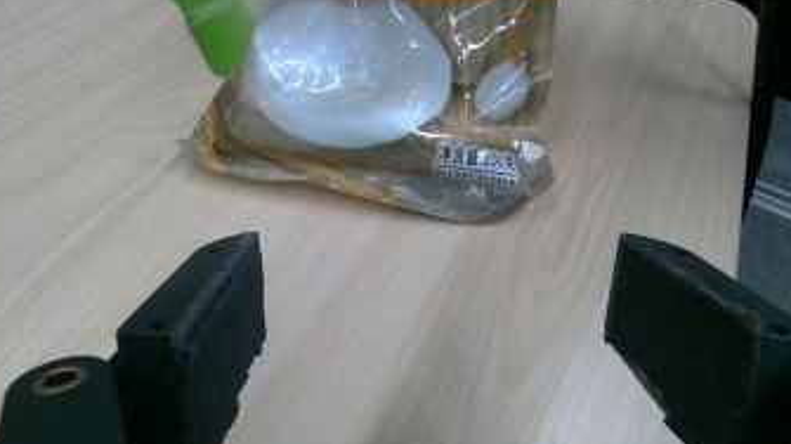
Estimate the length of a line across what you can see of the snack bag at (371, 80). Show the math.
Physical size ≈ 13.1 cm
Opposite edges: (230, 76), (546, 87)
Size in pixels = √((546 - 230)² + (87 - 76)²) = 316 px
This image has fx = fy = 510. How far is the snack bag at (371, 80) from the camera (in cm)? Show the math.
Distance from the camera = focal length × physical size / size in pixels = 510 × 13.1 / 316 = 21.1 cm
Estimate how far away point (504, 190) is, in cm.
20.4
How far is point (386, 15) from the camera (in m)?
0.227
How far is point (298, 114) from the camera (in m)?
0.199
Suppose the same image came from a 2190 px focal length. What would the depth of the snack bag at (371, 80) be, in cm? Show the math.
Distance from the camera = focal length × physical size / size in pixels = 2190 × 13.1 / 316 = 90.8 cm
